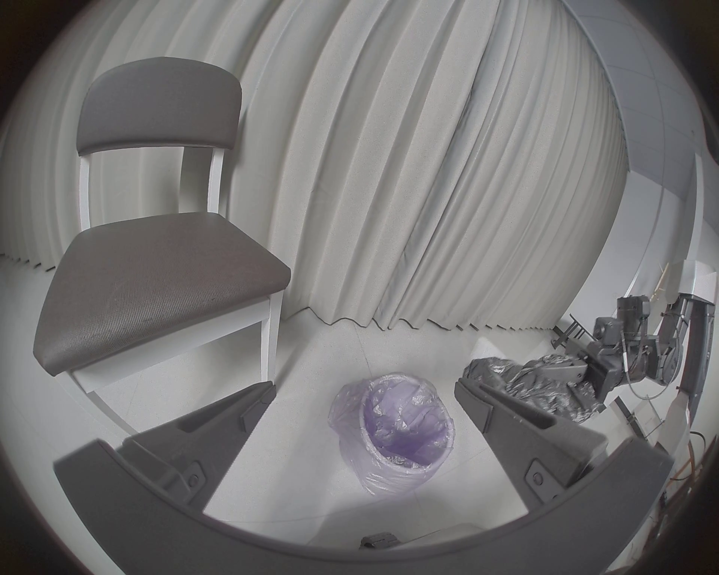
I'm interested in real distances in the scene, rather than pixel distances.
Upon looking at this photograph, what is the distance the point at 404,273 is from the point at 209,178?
752 mm

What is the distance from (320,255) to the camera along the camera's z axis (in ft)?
2.51

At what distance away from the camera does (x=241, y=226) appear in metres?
0.55

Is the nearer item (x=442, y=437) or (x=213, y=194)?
(x=442, y=437)

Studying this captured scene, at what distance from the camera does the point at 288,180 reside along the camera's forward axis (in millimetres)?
573

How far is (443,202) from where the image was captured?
0.64 m

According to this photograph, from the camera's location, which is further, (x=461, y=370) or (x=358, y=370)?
(x=461, y=370)

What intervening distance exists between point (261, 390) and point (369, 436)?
0.32 meters

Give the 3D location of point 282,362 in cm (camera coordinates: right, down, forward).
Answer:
(-27.3, 25.9, 62.8)

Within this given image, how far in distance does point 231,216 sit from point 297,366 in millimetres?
541

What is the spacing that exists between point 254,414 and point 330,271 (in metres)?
0.71

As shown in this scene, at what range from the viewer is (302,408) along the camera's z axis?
51.6 cm

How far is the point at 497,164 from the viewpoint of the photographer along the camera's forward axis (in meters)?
0.64

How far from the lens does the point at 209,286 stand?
0.20m

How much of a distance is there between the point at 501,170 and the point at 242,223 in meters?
1.04

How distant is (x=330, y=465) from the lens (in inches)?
15.67

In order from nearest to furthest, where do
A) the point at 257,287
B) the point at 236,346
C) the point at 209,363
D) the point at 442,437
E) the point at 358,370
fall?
1. the point at 257,287
2. the point at 442,437
3. the point at 209,363
4. the point at 236,346
5. the point at 358,370

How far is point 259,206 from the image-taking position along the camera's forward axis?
1.846 ft

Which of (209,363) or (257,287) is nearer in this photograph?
(257,287)

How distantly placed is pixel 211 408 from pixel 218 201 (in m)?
0.59

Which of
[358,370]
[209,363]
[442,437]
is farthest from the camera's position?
[358,370]

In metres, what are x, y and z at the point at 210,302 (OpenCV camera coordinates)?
(-0.176, 0.016, 0.193)

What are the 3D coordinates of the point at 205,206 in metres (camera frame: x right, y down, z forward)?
(-0.465, -0.247, 0.461)
